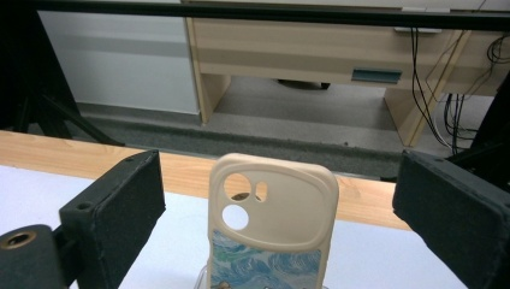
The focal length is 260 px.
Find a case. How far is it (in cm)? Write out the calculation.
Location: (271, 229)
Opposite edges: (209, 219), (330, 236)
Apparent span = sqrt((330 - 209)^2 + (236 - 219)^2) = 122 px
True span: about 7.9 cm
Depth = focal length * true span / apparent span = 260 * 7.9 / 122 = 16.8 cm
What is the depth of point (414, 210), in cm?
8.4
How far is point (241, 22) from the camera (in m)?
1.203
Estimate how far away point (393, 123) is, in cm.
161.2
